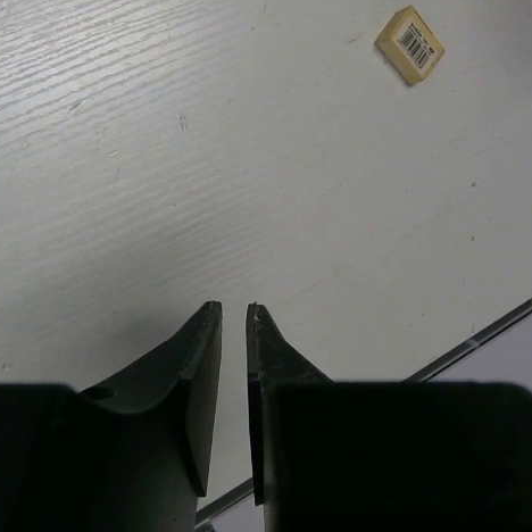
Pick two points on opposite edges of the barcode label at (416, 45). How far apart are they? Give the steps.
Physical size ≈ 2.2 cm
Opposite edges: (403, 29), (428, 61)
Size in the image = √((428 - 403)² + (61 - 29)²) = 41 px
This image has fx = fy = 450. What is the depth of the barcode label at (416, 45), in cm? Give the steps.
Distance from the camera = focal length · physical size / size in the image = 450 · 2.2 / 41 = 24.1 cm
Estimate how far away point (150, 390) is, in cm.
7.7
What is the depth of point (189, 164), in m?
0.220
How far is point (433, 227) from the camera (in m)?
0.278
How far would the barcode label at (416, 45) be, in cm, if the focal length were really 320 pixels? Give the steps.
Distance from the camera = focal length · physical size / size in the image = 320 · 2.2 / 41 = 17.2 cm
